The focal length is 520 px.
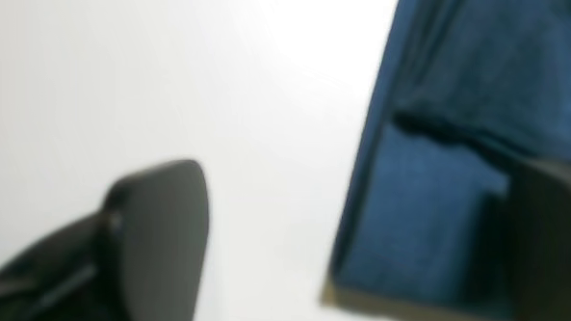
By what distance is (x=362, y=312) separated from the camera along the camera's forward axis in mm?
118

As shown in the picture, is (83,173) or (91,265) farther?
(83,173)

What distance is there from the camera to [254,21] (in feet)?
0.412

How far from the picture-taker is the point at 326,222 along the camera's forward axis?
12.0 centimetres

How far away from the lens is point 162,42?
125 millimetres

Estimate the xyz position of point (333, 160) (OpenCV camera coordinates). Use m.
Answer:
(0.011, 0.000, 0.121)

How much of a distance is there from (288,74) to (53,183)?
0.056 m

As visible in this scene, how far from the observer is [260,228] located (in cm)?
12.0

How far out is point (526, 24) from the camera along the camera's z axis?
0.111 m

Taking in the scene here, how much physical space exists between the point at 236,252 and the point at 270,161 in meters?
0.022

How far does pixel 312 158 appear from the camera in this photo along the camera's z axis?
0.399 ft

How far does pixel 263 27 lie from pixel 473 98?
5.0 cm

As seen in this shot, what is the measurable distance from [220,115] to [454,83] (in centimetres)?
5.2

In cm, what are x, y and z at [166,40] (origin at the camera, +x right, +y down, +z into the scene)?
(-2.5, -2.6, 12.5)

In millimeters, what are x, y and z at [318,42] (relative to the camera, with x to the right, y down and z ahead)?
(8, -27, 125)

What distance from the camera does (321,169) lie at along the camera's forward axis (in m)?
0.121

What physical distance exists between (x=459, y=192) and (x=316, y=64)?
0.146 feet

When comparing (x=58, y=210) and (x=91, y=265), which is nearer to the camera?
(x=91, y=265)

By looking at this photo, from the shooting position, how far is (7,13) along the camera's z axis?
0.125 m
